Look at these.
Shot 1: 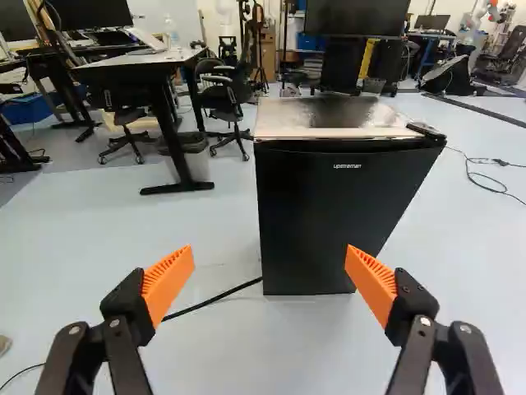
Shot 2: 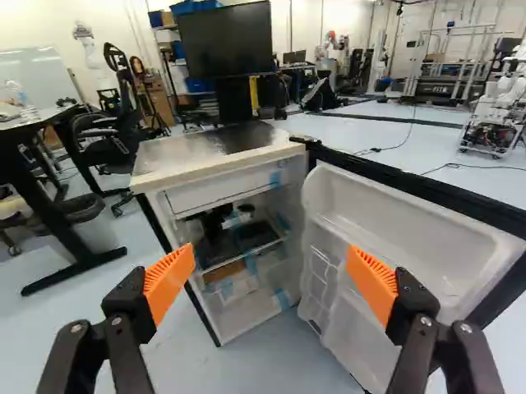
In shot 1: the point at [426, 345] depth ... 9.1cm
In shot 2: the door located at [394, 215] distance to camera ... 39.2cm
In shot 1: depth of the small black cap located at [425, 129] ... 49.2cm
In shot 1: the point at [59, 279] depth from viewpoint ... 94.2cm
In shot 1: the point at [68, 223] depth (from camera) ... 123.6cm
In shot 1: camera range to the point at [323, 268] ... 79.6cm
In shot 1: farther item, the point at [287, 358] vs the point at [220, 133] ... the point at [220, 133]
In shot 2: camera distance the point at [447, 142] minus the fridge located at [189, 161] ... 238.0cm
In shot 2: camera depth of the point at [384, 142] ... 297.6cm
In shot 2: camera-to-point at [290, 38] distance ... 564.6cm
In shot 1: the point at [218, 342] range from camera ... 78.1cm
